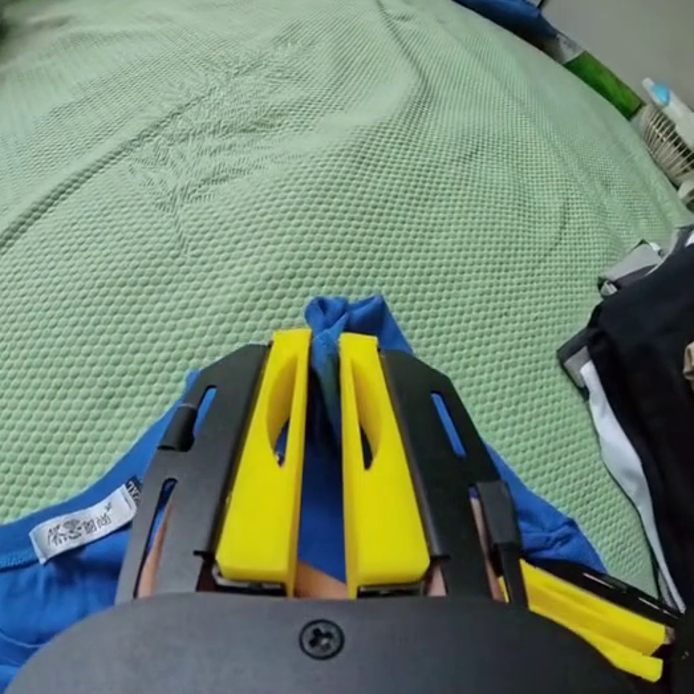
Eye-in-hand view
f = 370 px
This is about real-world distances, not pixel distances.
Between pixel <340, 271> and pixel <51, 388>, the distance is 24.1cm.
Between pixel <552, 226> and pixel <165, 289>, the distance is 42.9cm.
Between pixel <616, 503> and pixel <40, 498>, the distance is 48.1cm.
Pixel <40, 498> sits 18.1cm from the camera.
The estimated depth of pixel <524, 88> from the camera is 60.0cm.
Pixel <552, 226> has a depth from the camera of 40.5cm.
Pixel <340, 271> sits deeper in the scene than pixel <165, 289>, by 4.2cm.
